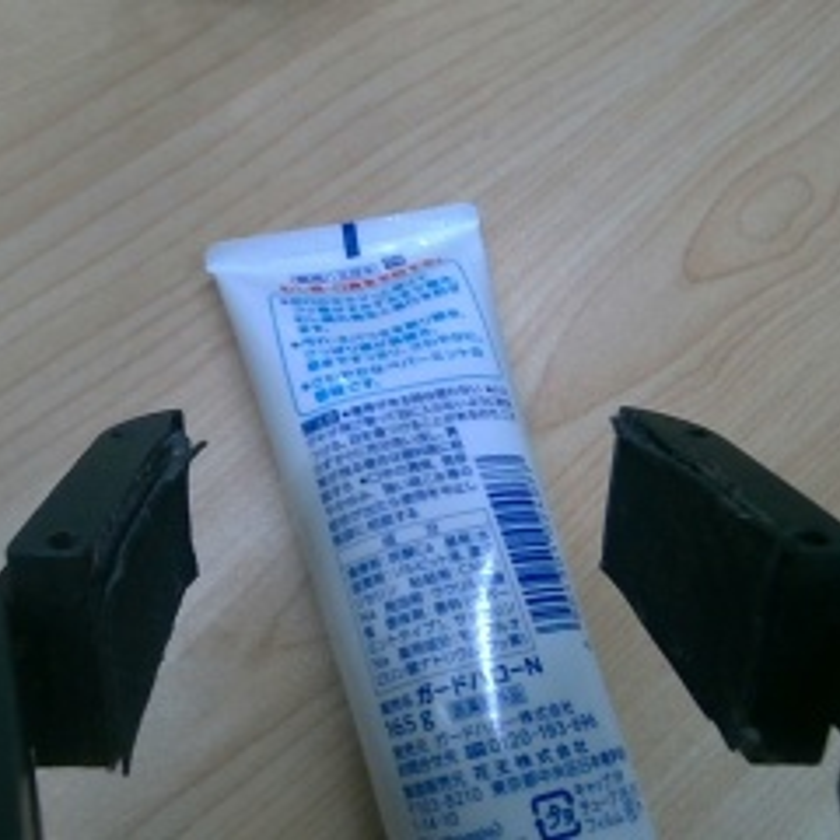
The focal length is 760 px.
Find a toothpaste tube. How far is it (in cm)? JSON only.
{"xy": [362, 295], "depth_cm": 16.1}
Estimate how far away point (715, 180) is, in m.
0.19
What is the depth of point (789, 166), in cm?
18.9
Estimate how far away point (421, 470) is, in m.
0.14
